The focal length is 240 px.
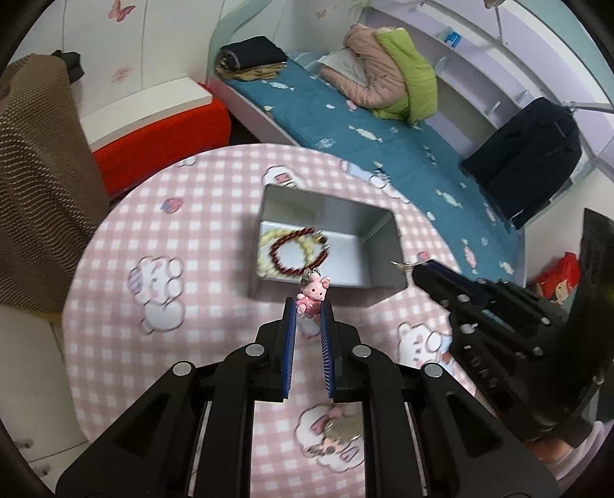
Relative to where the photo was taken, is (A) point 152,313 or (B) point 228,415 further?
(A) point 152,313

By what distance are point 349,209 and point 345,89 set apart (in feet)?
3.956

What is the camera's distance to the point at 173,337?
0.184 m

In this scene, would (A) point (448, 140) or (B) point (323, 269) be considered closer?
(B) point (323, 269)

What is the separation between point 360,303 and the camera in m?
0.243

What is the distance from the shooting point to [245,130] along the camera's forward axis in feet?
3.706

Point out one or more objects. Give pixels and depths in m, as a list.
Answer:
- metal clasp [315, 271]: 0.134 m

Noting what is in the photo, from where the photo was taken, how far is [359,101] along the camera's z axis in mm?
1090

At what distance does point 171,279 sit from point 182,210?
84mm

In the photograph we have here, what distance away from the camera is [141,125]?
2.270 feet

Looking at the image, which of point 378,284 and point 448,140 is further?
point 448,140

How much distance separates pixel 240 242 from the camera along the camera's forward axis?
251mm

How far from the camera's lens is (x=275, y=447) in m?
0.162

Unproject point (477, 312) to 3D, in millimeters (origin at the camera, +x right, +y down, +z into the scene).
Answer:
(96, 38, 105)

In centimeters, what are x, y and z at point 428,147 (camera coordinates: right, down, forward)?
(71.6, -58.7, 117.9)

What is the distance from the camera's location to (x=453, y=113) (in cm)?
122.2

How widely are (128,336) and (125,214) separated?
141 millimetres

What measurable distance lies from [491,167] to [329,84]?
1.106 metres
